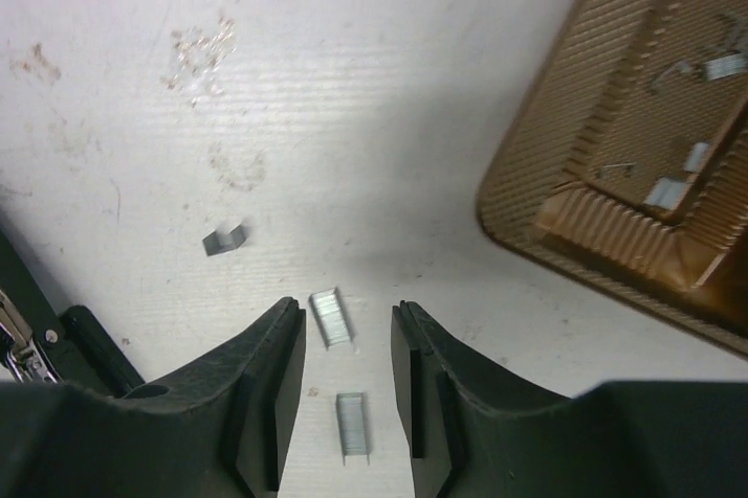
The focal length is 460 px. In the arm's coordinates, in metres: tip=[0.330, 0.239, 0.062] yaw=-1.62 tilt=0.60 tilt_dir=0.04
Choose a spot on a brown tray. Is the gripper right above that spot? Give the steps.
Brown tray: pixel (641, 190)
Spot straight below the gripper: (356, 258)
Offset right in the image ≈ 0.118 m
Offset up in the image ≈ 0.032 m
Image right, in the arm's axes = (cos(yaw), sin(yaw)) = (cos(-1.62), sin(-1.62)) = (-0.049, -0.999)
Image up, in the arm's axes = (-sin(yaw), cos(yaw)) = (0.999, -0.049)
Move = offset right * image right + offset up * image up = 0.118 * (-0.049, -0.999) + 0.032 * (0.999, -0.049) = (0.026, -0.119) m
Target = tip + move = (0.330, 0.239) + (0.026, -0.119) = (0.356, 0.120) m
Distance to move = sqrt(0.026^2 + (-0.119)^2) = 0.122 m
Lined up (within 0.02 m)? 0.122 >= 0.02, so no
